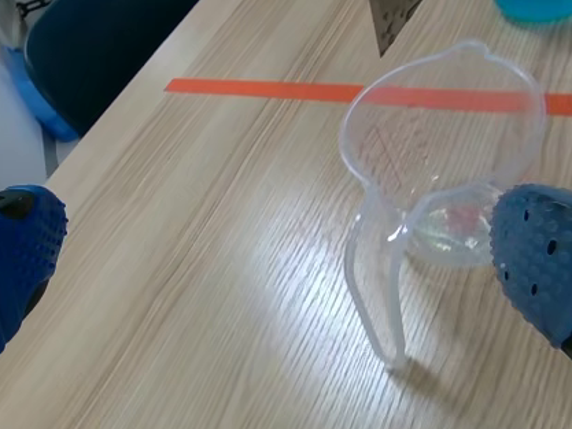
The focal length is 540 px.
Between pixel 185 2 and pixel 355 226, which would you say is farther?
pixel 185 2

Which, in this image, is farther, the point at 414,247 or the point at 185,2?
the point at 185,2

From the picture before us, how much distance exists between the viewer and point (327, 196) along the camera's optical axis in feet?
1.23

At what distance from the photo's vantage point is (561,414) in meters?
0.25

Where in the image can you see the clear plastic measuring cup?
(445, 155)

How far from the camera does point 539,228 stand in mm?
91

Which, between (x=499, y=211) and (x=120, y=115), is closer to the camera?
(x=499, y=211)

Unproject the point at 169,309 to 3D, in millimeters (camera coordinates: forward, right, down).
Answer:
(363, -79, 64)

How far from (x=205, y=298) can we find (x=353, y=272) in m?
0.14

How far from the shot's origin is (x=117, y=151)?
50.4 cm

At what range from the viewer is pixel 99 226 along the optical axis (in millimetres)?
444

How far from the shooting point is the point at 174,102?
1.708 ft

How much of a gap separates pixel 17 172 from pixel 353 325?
1.48m

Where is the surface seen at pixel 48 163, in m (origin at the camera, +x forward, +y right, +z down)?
(1.814, -0.830, -0.177)

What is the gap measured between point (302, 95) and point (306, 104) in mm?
14

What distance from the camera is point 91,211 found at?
0.46m

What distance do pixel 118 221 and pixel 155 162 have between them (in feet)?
0.21

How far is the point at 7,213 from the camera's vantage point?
88 millimetres
